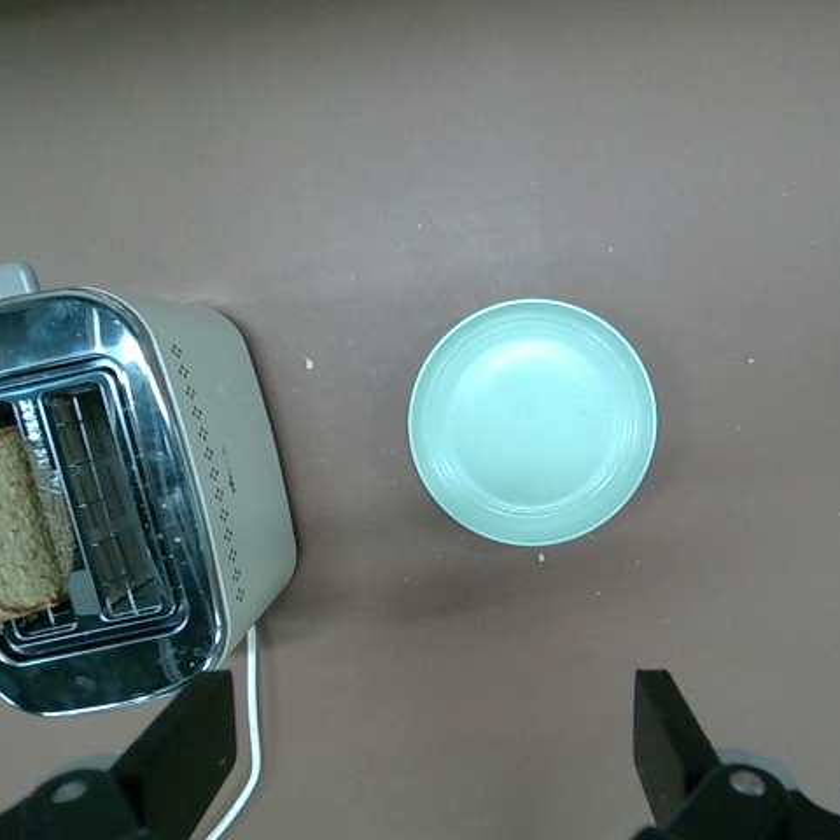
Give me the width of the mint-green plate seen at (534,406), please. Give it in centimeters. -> It's about 19.8cm across.
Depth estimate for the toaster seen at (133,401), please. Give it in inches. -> Approximately 14.9in.
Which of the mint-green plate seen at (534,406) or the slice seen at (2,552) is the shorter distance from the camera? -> That's the slice.
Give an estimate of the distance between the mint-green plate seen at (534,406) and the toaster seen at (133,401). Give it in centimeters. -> Straight line: 29.8cm.
